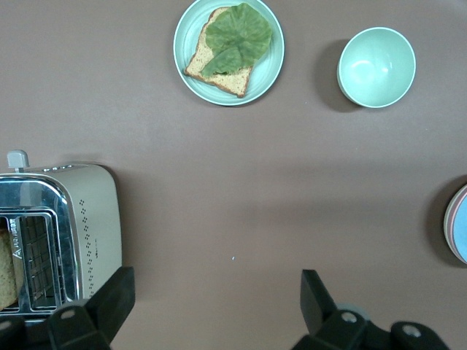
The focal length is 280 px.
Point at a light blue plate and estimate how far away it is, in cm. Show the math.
Position in the image: (266, 69)
Edge pixels: (174, 52), (284, 52)
Size in the image = 284 - 174 = 110 px
Physical size: about 19.7 cm
Depth = focal length * physical size / size in the image = 280 * 19.7 / 110 = 50.1 cm
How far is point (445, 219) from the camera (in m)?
0.555
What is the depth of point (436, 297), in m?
0.600
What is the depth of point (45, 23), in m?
0.508
